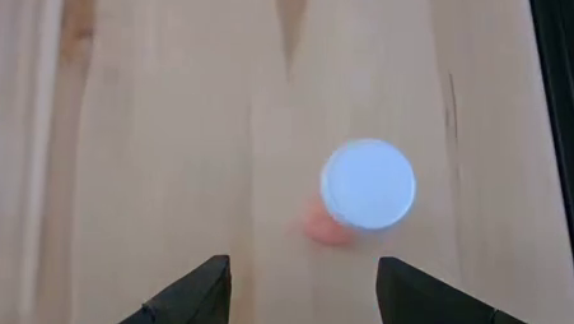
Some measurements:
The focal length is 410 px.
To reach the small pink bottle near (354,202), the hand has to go right.
